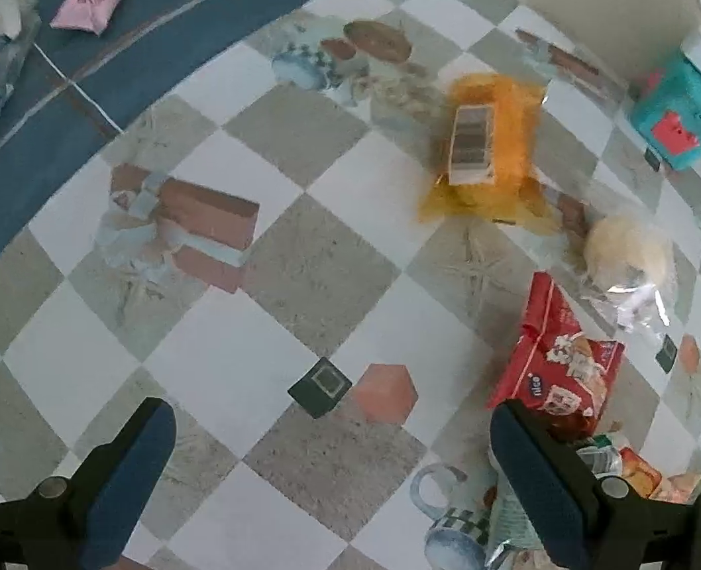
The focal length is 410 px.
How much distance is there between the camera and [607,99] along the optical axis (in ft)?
0.96

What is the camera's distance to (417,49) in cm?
26.4

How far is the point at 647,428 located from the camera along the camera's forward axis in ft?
0.69

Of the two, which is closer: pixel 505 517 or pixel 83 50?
pixel 505 517

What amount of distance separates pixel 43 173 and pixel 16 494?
19.3cm

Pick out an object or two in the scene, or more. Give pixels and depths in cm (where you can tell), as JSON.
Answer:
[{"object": "red snack pack", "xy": [564, 358], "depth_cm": 17.6}, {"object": "checkered tablecloth", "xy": [213, 339], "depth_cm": 18.7}, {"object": "wrapped pale bun", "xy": [627, 256], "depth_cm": 18.8}, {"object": "orange pack", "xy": [488, 146], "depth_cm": 19.2}, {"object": "teal box", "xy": [684, 113]}]

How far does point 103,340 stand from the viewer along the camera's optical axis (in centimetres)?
17.7

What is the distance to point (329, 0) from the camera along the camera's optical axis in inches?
10.59

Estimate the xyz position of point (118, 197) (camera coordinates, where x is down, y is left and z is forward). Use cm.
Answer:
(-5.0, 13.0, 19.9)

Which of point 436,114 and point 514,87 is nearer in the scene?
point 514,87

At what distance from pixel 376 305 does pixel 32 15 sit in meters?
0.38

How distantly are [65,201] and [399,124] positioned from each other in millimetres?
210

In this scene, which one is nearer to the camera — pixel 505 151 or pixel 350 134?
pixel 505 151

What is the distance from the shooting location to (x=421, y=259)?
21.6cm

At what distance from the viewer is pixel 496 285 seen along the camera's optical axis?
0.22 m

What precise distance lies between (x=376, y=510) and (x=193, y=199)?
0.612ft

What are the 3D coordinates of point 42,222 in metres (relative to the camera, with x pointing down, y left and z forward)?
(-0.038, 0.180, 0.187)

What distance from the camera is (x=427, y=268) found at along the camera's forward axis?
215 mm
